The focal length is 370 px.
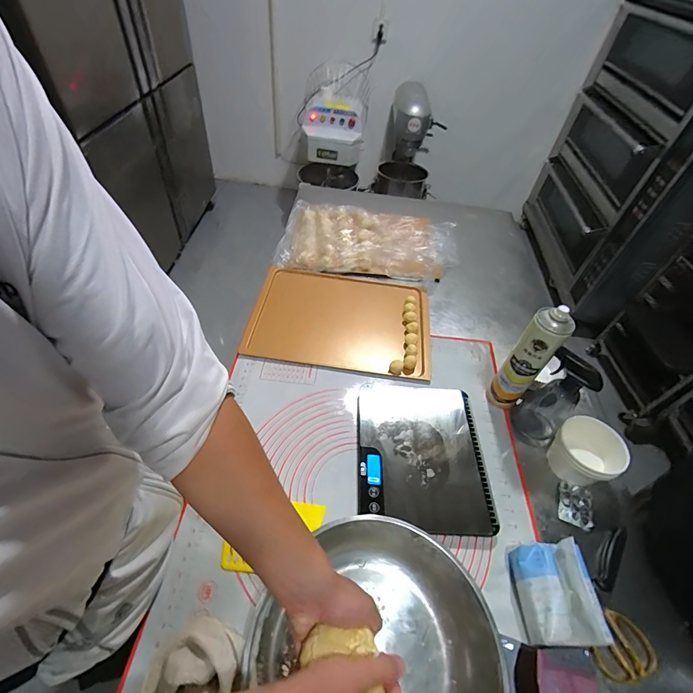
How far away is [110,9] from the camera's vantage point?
1.355m

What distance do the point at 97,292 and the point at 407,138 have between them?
2346 mm

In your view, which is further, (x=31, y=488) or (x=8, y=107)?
(x=31, y=488)

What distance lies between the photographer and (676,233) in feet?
5.508

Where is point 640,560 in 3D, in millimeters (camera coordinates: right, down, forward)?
(496, 362, 621)

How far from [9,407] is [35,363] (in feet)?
0.106

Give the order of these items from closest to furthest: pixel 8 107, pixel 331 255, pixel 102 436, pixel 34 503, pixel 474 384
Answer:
pixel 8 107 → pixel 34 503 → pixel 102 436 → pixel 474 384 → pixel 331 255

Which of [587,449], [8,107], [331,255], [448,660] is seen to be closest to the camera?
[8,107]

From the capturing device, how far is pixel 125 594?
44.9cm

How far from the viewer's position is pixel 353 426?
0.717m

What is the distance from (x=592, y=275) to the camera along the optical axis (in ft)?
6.755

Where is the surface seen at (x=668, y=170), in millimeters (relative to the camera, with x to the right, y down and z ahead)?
(1461, -798, 1672)

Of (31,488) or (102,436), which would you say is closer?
(31,488)

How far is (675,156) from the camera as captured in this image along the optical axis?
5.139ft

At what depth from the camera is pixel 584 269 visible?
212.9 cm

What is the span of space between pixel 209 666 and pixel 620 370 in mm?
2163

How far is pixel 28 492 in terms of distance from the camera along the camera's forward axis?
260 mm

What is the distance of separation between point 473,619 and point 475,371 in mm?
496

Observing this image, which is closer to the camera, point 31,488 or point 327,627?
point 31,488

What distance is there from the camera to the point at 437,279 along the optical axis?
105.0 centimetres

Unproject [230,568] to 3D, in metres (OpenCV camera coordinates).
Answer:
(-0.170, 0.327, 0.543)

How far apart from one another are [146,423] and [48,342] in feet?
0.309

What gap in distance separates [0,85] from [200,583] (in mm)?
588
